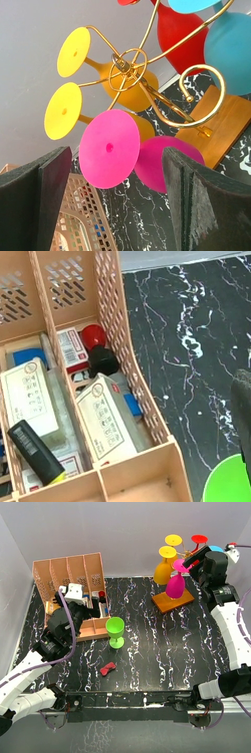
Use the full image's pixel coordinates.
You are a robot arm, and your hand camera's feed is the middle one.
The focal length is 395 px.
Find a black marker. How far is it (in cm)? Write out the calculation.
Location: (37, 450)
Opposite edges: (26, 461), (46, 446)
Size in pixels = √((46 - 26)² + (461 - 446)²) = 25 px
True size ≈ 2.7 cm
Distance from the camera = focal length × true size / size in pixels = 395 × 2.7 / 25 = 42.7 cm
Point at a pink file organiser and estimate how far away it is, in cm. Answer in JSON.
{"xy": [54, 266], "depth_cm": 51.1}
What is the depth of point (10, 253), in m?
0.469
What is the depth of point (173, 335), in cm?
60.0
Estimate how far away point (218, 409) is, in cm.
51.7
